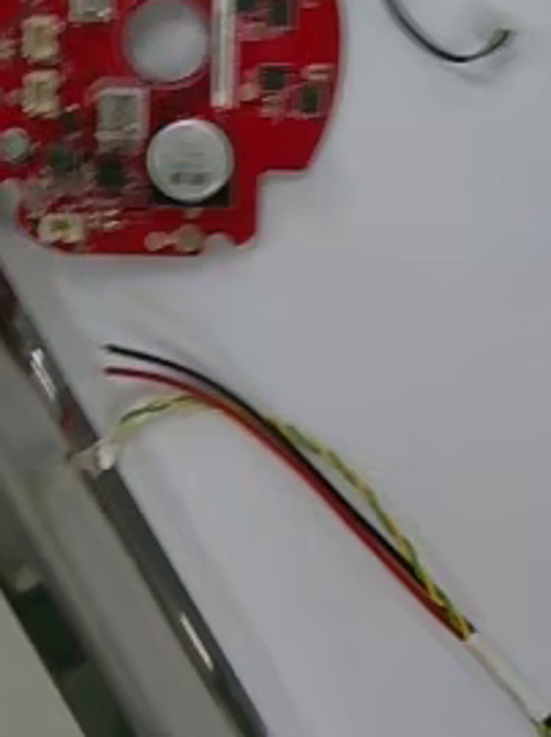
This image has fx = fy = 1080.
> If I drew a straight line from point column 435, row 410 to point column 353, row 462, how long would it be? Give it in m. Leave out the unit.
0.021
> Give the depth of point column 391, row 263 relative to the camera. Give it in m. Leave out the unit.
0.231
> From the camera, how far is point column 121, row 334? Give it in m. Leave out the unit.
0.242
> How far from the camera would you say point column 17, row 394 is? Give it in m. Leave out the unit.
0.235
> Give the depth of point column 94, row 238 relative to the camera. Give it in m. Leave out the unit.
0.231
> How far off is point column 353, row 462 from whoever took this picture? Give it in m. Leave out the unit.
0.236
